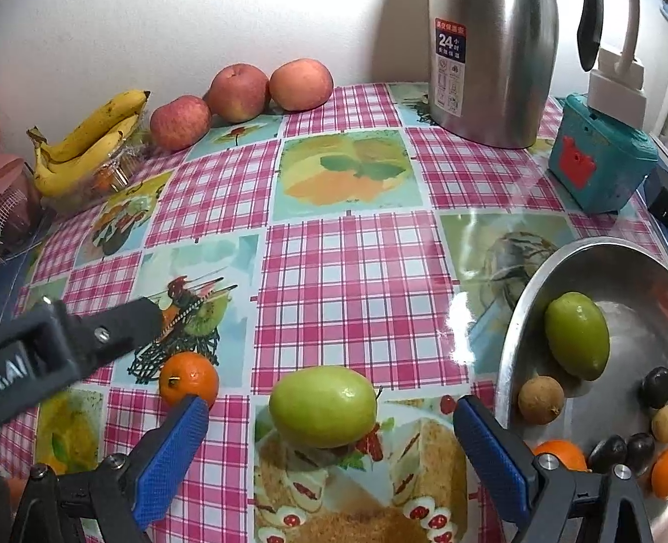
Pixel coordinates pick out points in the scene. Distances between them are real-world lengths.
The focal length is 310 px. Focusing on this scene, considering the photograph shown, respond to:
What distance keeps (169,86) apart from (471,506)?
540 millimetres

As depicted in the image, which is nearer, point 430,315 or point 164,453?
point 164,453

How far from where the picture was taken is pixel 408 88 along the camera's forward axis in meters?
0.340

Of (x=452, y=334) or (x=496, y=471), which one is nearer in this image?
(x=496, y=471)

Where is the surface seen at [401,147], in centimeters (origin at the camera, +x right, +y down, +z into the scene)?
(6.1, -11.4, 25.9)

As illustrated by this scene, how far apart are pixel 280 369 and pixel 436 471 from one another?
10.4cm

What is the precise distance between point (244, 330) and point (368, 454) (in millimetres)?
105

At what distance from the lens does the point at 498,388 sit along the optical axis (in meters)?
0.114

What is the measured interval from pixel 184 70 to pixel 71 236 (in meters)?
0.267

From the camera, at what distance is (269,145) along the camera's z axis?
29.4 centimetres

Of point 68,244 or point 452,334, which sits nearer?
point 452,334

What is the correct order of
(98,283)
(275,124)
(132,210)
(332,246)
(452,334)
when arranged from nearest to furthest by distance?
1. (452,334)
2. (332,246)
3. (98,283)
4. (132,210)
5. (275,124)

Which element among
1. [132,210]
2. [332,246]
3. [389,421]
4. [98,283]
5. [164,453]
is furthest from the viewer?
[132,210]

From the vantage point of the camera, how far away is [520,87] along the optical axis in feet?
0.664

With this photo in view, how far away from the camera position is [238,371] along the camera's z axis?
16.9 centimetres

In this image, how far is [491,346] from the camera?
6.11 inches

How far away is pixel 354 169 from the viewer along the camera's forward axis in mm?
248

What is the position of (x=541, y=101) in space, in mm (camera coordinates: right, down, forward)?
(198, -173, 213)

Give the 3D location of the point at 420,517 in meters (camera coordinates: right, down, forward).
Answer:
(0.045, 0.120, 0.111)

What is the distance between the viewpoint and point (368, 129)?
28.8cm

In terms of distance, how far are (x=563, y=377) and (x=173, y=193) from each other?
360mm

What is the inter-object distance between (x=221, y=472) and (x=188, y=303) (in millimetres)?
119

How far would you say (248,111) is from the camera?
0.327m
